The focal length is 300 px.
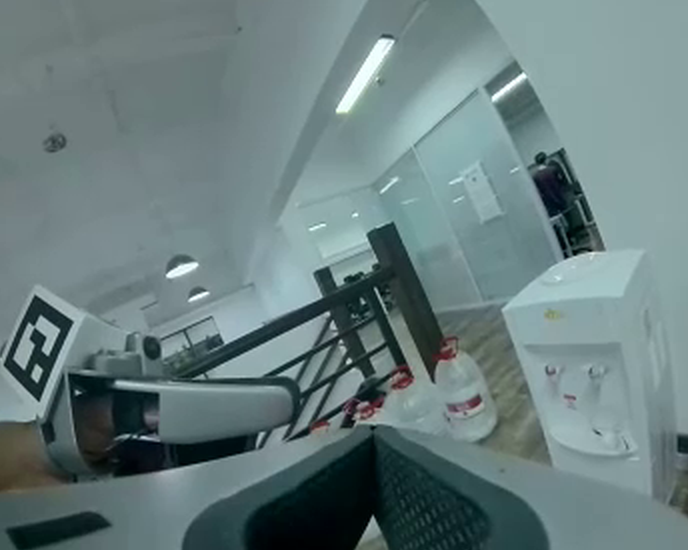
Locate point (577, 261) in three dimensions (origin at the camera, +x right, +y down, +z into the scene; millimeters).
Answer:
(549, -33, 595)

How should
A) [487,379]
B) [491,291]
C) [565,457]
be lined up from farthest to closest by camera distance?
1. [491,291]
2. [487,379]
3. [565,457]

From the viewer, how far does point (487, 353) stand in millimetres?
2343

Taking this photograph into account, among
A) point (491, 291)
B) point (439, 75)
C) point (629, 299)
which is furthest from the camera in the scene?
point (491, 291)

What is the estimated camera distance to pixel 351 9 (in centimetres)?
119.0

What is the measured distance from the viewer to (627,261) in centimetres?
48.9

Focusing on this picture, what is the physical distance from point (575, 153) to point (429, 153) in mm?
3090

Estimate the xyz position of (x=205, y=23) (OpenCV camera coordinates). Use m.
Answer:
(-1.213, -2.102, 2.011)

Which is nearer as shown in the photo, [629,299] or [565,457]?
[629,299]

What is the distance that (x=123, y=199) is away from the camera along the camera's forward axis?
3.431 m

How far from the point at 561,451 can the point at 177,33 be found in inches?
135.13

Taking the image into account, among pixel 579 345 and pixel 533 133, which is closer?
pixel 579 345

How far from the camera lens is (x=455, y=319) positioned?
12.446 feet

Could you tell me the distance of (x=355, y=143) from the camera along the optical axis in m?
4.410

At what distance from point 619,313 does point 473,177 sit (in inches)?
124.15

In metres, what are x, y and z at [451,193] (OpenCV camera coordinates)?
(1.313, -1.022, 3.515)

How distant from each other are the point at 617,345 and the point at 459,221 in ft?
11.053

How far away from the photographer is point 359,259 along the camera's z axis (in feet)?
14.747

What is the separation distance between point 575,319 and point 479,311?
3.369 metres

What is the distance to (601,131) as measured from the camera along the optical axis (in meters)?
0.623

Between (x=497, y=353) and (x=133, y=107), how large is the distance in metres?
3.993

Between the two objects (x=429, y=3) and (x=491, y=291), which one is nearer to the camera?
(x=429, y=3)

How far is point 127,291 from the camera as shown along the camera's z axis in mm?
4838
